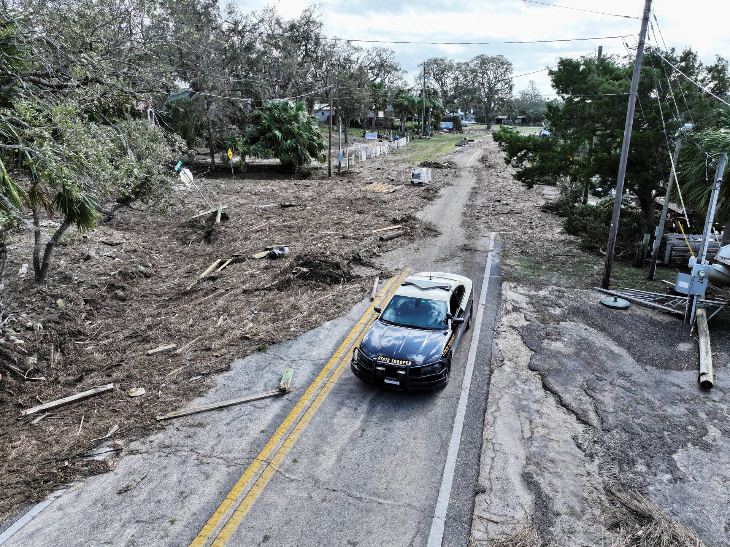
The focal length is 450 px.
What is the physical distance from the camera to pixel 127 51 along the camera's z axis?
41.9ft

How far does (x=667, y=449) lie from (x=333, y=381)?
220 inches

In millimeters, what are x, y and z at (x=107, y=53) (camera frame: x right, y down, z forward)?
(-6493, -5562, 11422)

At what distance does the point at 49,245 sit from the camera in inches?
504

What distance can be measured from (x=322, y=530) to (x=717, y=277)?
11994mm

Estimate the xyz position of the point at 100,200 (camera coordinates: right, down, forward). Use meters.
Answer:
(-6.77, -1.87, 11.56)

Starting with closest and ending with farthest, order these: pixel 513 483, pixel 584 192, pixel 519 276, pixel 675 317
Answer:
pixel 513 483 → pixel 675 317 → pixel 519 276 → pixel 584 192

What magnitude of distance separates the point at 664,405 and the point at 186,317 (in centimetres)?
1073

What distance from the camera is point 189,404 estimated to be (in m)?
8.00

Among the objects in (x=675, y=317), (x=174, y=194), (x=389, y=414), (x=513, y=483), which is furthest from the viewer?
(x=174, y=194)

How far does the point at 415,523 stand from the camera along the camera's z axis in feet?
18.2

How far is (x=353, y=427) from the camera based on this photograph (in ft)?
24.2

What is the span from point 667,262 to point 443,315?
11.8m

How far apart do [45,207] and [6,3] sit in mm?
4054

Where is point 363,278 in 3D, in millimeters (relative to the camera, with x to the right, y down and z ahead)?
(-43, 164, 14469)

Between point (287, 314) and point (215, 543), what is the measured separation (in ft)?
22.6

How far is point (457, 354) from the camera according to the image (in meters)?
9.77

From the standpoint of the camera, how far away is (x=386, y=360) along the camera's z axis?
8.07m

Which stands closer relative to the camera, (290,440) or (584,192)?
(290,440)

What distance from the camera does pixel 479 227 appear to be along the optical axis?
71.1 feet

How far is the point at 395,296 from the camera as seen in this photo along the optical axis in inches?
387

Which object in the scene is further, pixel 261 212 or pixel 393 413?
pixel 261 212

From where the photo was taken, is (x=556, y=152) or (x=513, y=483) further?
(x=556, y=152)
